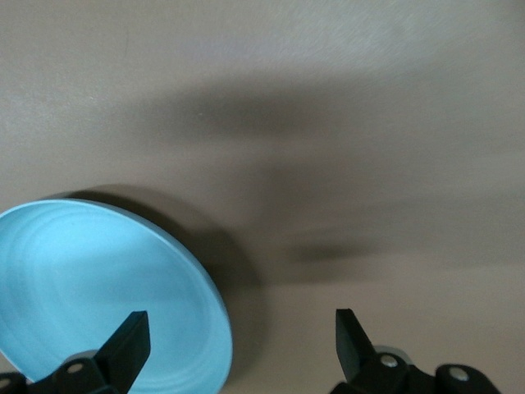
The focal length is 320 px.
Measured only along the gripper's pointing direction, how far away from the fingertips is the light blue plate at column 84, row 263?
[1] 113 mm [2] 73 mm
[2]
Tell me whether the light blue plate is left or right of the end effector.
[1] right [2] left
[2]
